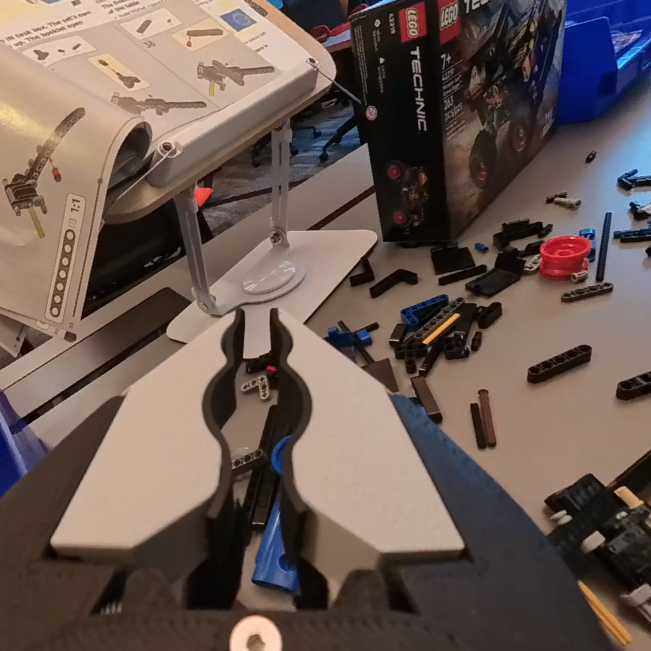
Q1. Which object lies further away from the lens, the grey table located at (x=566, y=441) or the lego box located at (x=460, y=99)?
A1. The lego box.

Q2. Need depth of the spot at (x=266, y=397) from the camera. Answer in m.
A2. About 0.314 m.

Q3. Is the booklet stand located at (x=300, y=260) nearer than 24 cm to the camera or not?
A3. No

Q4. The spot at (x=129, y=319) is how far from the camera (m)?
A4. Around 0.502 m.

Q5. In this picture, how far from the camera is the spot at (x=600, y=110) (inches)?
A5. Roughly 21.9 in.

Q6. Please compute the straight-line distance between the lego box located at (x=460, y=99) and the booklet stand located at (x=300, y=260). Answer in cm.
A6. About 20.3 cm apart.

